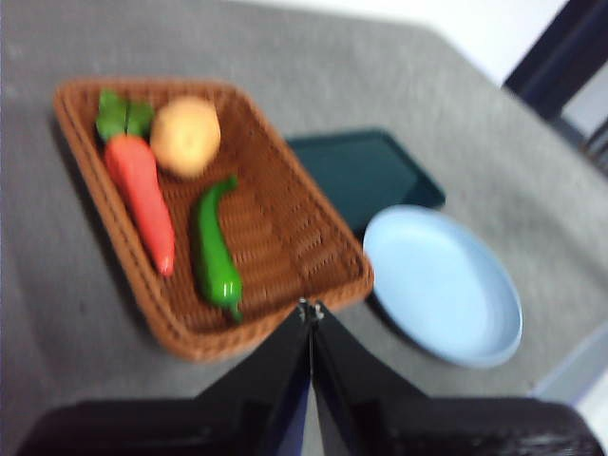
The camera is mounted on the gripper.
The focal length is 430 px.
* **the spot at pixel <36, 314> depth:** 12 in.
* **straight-line distance the spot at pixel <179, 123> to the spot at pixel <63, 197>:** 5 in.
* **depth of the spot at pixel <179, 123>:** 16 in.
